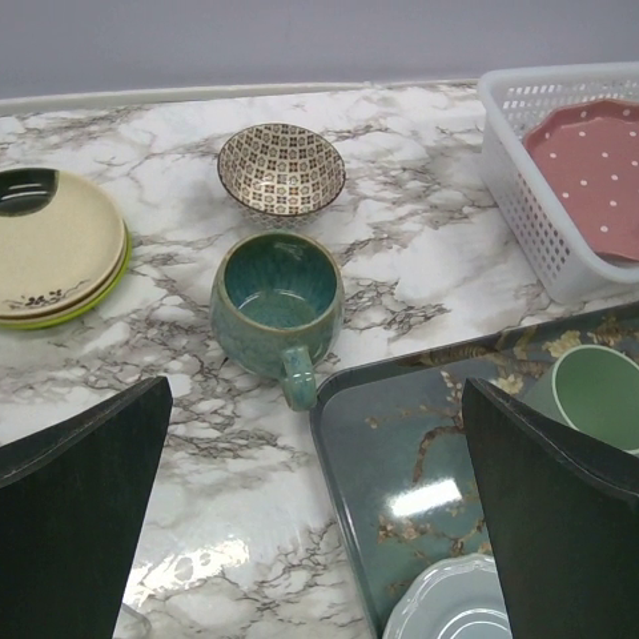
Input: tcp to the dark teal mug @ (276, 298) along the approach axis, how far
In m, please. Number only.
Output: 0.231
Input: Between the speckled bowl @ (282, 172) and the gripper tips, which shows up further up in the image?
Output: The speckled bowl @ (282, 172).
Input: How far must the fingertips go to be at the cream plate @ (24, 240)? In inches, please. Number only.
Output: 15.9
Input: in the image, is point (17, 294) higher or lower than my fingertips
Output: Higher.
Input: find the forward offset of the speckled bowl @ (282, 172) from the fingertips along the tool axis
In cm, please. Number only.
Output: 37.6
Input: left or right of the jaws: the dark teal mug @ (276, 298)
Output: left
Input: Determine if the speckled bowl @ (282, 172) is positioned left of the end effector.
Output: Yes.
